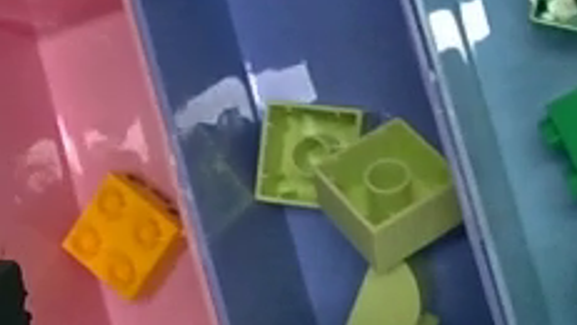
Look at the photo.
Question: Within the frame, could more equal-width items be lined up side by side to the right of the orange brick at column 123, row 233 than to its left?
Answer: yes

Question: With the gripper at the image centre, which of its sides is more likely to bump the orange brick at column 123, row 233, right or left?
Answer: left

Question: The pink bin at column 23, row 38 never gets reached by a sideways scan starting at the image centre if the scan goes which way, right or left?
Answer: right

